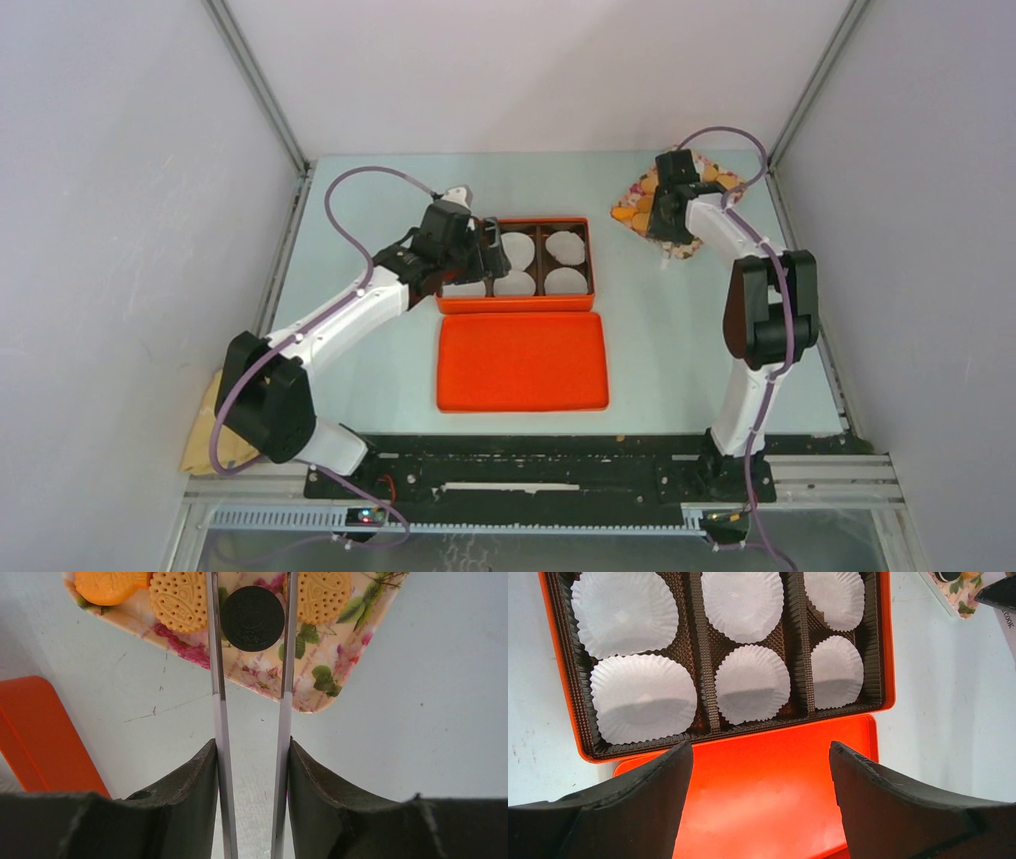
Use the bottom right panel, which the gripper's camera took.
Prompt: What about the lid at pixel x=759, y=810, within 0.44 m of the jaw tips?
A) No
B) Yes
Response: B) Yes

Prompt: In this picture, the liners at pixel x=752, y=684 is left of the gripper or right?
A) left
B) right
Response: A) left

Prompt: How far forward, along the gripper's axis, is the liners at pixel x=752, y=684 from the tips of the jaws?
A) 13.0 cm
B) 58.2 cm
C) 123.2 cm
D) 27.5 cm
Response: A) 13.0 cm

